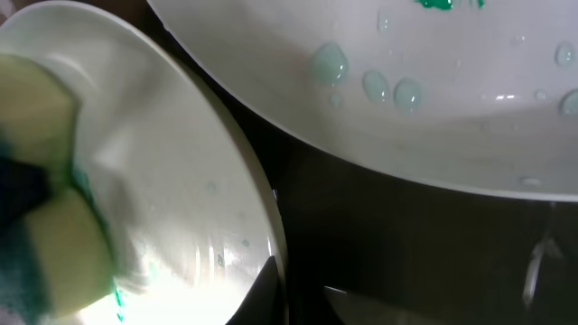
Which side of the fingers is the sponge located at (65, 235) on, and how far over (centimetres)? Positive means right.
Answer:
-9.5
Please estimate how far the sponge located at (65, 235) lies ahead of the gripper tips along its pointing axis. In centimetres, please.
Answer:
2.8
